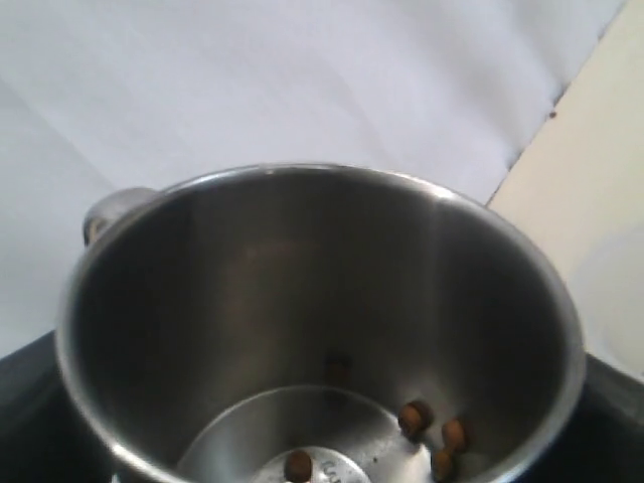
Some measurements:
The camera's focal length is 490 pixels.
Which one is less deep in the scene, the surface at <443, 168> or the surface at <16, 145>? -> The surface at <16, 145>.
Under 54 cm from the camera, the surface at <618, 240>? (Y/N) -> Y.
depth of the surface at <374, 43>
Report lengths in cm. -> 43.7 cm.
What's the depth of the surface at <411, 96> in this frame in cm? -> 46.8 cm.
